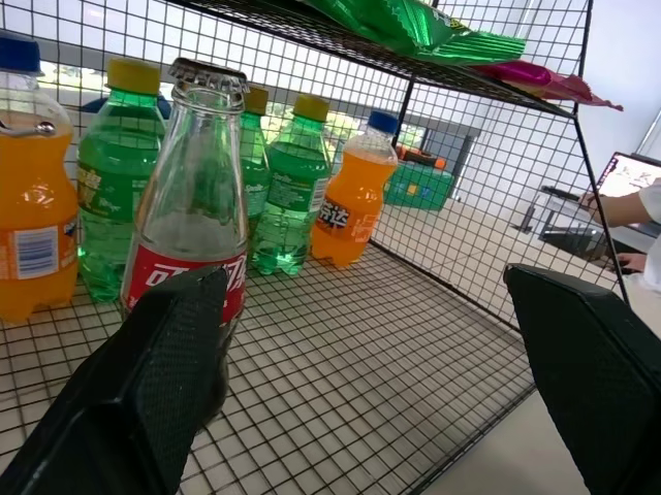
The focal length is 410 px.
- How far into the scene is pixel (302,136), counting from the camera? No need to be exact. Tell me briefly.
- Somewhere near 13 inches.
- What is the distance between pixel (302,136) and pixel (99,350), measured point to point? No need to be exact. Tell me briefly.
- approx 12 inches
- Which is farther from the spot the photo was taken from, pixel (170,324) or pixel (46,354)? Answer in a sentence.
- That would be pixel (46,354).
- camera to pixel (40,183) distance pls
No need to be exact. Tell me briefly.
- 9 inches.
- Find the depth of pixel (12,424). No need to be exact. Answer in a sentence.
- The depth is 7 inches.
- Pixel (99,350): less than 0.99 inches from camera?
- nope
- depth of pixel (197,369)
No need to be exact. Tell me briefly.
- 3 inches.
